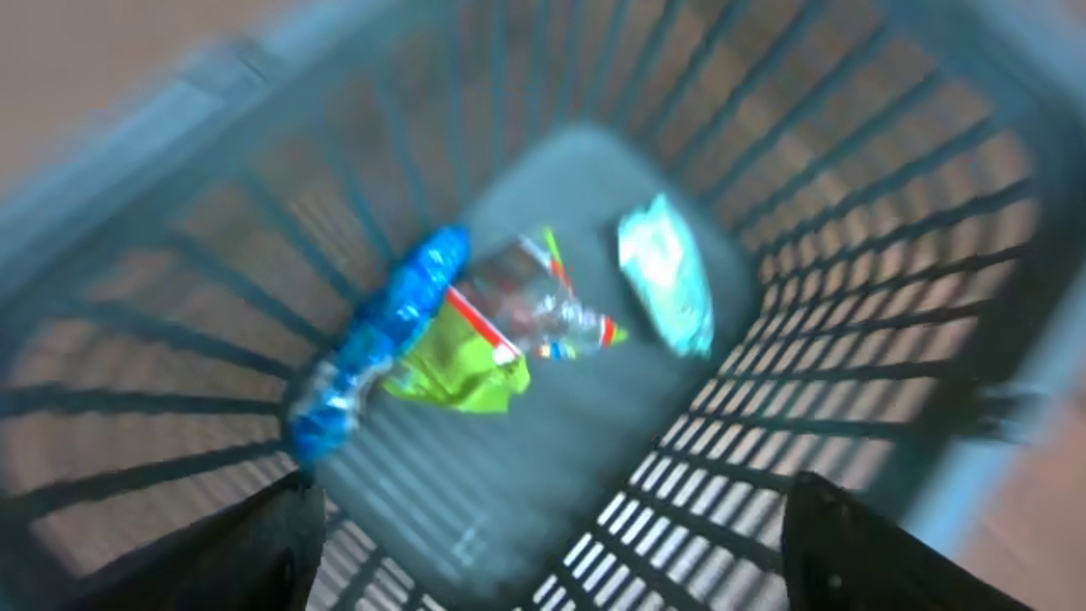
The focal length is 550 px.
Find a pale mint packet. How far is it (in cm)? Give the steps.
Pixel: (662, 265)
Edges: (634, 211), (710, 342)
Span in pixels = √((710 - 634)² + (342 - 211)²) = 151 px
Real span ≈ 11.8 cm
Distance from the camera = focal length · real span / span in pixels = 550 · 11.8 / 151 = 43.0 cm
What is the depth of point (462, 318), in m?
0.384
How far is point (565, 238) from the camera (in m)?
0.455
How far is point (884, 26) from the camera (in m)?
0.268
